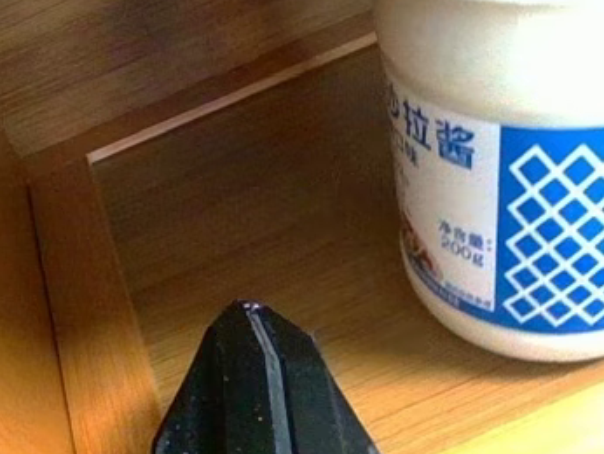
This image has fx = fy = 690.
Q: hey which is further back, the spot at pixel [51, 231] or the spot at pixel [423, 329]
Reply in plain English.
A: The spot at pixel [51, 231] is further.
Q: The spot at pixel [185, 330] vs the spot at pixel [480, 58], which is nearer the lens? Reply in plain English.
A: The nearer one is the spot at pixel [480, 58].
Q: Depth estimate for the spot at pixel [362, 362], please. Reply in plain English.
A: I'd estimate 6.0 in.
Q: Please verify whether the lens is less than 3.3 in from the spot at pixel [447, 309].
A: no
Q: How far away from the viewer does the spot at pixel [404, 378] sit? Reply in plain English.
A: 5.8 in.
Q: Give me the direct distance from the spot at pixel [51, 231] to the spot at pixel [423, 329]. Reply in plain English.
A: Roughly 4.7 in in a straight line.
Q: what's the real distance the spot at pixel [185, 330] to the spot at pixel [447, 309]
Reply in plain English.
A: Straight line: 2.5 in.
